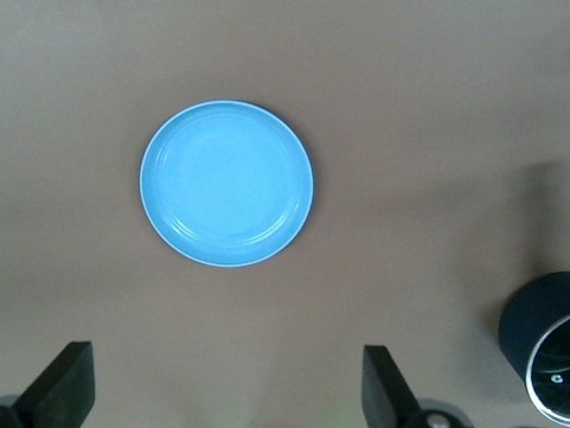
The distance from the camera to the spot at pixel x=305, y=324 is 614 millimeters.
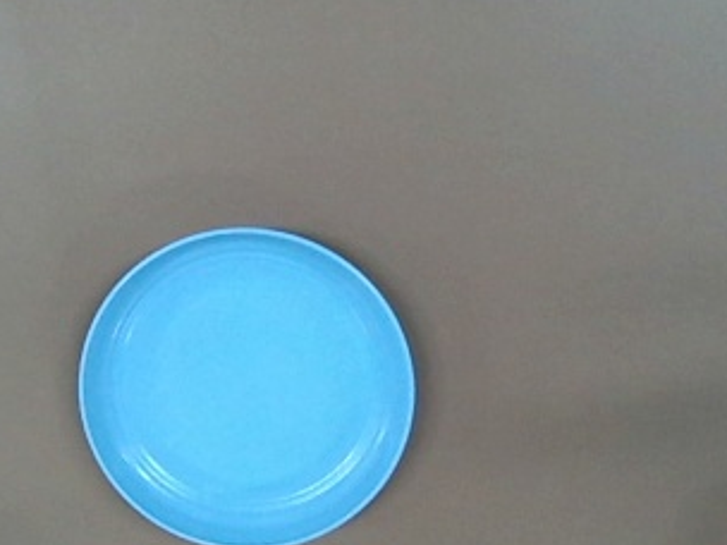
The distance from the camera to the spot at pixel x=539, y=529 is 588 millimeters.
